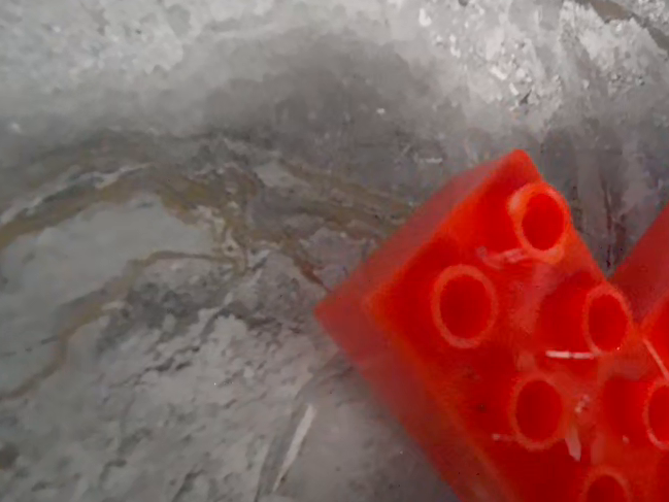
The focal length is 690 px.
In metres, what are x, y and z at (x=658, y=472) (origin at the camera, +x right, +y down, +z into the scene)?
(0.047, 0.030, 0.093)

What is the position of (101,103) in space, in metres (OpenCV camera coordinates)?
(-0.033, -0.020, 0.112)

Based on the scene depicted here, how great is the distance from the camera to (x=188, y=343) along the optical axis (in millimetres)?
111

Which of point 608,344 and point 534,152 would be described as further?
point 534,152

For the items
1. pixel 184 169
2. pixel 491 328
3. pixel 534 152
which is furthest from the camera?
pixel 534 152

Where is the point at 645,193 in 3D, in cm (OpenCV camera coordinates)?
(7.2, -1.3, 15.1)

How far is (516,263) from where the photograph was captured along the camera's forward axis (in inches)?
3.44

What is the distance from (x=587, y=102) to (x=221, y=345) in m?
0.093

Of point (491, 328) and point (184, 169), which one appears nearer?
point (491, 328)

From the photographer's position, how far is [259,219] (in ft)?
0.387

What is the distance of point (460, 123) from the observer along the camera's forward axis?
135mm

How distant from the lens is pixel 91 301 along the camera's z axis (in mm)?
107

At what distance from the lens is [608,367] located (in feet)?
0.302

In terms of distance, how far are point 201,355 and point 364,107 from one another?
0.164 feet

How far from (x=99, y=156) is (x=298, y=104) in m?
0.033

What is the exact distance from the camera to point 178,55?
0.385 feet

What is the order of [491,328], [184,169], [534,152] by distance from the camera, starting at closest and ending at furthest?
[491,328]
[184,169]
[534,152]

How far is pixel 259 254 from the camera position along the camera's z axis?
4.61 inches

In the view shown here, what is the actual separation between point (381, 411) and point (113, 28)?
7.1cm

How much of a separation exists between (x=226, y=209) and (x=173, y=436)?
34 mm

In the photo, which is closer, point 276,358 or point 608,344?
point 608,344

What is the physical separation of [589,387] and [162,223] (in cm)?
6.8

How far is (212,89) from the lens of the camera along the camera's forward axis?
0.389ft
